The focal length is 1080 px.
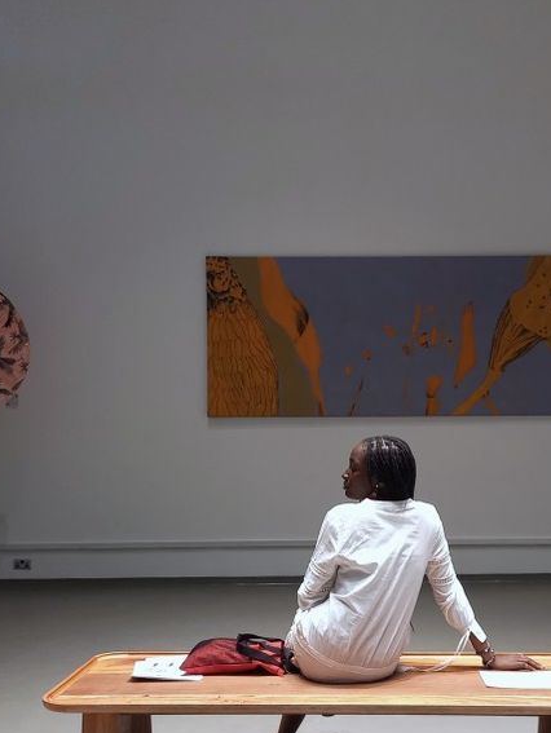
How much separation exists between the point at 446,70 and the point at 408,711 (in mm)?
6222

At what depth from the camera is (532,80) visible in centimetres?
818

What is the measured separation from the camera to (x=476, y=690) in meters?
3.02

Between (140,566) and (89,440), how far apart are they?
40.0 inches

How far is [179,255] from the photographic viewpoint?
27.0 feet

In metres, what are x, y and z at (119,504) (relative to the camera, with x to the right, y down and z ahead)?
(-1.16, 1.03, 8.10)

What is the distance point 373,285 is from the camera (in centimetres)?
810

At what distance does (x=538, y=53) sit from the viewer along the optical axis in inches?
323

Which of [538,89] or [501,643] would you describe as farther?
[538,89]

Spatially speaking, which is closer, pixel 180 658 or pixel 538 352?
pixel 180 658

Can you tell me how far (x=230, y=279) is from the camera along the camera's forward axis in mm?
8155

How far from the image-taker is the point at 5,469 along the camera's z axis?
26.8ft

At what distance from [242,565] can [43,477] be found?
1624mm

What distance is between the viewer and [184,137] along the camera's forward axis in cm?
827

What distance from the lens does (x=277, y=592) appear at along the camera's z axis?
287 inches

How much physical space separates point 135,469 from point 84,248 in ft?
5.52

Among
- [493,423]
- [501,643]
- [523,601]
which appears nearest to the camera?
[501,643]

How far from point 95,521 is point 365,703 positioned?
5457mm

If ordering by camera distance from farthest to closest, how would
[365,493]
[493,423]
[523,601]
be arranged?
[493,423], [523,601], [365,493]

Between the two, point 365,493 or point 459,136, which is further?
point 459,136

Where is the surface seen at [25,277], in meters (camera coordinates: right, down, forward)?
(-1.86, -0.65, 8.30)

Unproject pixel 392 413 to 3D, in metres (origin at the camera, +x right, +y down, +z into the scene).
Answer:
(0.87, 0.35, 8.03)

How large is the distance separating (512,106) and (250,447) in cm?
320
